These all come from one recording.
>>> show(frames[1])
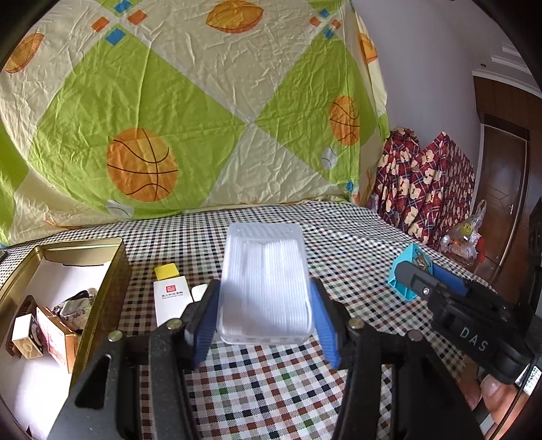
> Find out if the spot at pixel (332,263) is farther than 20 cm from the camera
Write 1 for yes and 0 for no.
1
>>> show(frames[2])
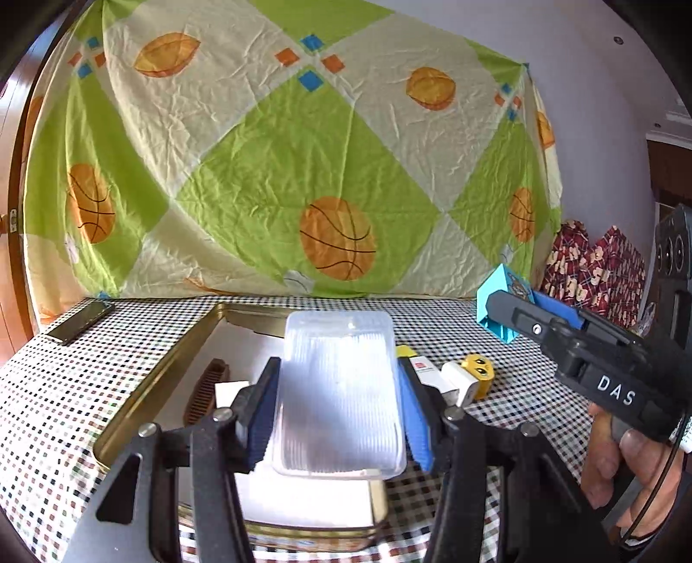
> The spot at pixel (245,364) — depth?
Roughly 29.4 cm
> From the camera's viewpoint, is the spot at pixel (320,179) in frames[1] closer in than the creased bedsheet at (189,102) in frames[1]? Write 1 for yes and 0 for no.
0
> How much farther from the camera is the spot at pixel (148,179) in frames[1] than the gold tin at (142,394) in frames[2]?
19.2 cm
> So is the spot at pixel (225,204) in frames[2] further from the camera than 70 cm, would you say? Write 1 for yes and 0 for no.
0
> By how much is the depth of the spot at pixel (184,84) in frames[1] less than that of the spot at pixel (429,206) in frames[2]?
19.8 cm
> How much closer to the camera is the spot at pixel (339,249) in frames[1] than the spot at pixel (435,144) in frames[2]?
11.4 cm
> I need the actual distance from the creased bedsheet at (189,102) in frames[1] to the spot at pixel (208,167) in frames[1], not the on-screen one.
Roughly 14.9 cm
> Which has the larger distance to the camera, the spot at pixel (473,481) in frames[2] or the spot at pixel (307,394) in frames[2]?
The spot at pixel (307,394) in frames[2]
